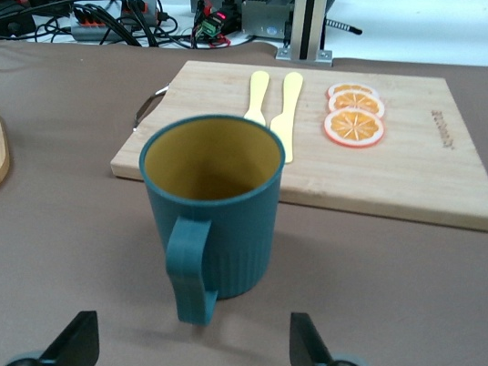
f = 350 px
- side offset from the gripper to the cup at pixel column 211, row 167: Right by 0.7 centimetres.
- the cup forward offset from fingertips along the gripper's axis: 9.3 centimetres.
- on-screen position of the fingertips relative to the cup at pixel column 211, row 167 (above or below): Below.
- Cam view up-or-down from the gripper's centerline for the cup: Up.
